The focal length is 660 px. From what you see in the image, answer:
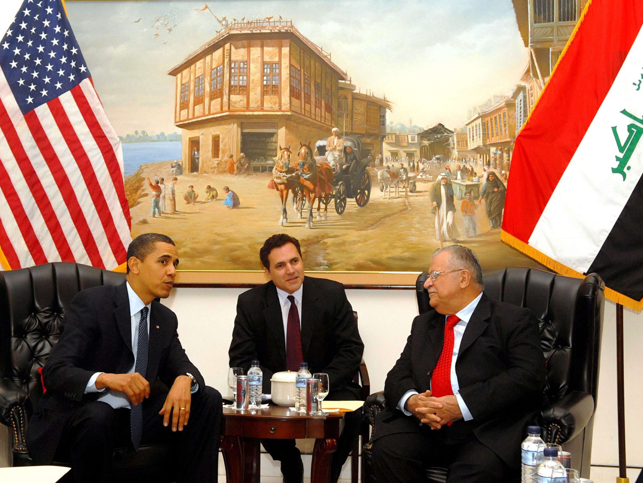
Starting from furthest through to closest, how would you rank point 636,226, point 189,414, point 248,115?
1. point 248,115
2. point 636,226
3. point 189,414

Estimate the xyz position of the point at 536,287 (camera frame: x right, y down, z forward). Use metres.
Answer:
(1.19, 0.25, 3.67)

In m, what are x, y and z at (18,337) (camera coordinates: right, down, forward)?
(-1.74, 0.55, 3.77)

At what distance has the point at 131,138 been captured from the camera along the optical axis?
15.6 ft

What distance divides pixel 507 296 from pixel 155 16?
3.12m

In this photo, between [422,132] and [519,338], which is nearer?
[519,338]

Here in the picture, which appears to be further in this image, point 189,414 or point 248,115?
point 248,115

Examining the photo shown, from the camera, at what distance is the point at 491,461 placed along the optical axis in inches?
115

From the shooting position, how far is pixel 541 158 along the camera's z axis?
4.19m

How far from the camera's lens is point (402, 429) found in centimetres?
320

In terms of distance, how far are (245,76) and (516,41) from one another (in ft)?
6.13

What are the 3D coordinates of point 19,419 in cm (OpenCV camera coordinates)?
(-146, 86, 320)

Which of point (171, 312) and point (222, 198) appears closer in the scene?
point (171, 312)

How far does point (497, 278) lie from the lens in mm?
3796

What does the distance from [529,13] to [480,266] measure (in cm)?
177

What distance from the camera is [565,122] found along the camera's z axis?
414cm

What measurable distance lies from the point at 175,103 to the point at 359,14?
145cm

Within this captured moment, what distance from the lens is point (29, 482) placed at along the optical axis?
211 centimetres

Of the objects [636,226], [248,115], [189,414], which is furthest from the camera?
[248,115]

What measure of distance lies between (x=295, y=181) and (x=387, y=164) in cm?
65

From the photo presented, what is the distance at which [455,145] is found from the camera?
4.47 meters

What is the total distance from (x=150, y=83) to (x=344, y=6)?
1.49 meters

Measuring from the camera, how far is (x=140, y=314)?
347cm
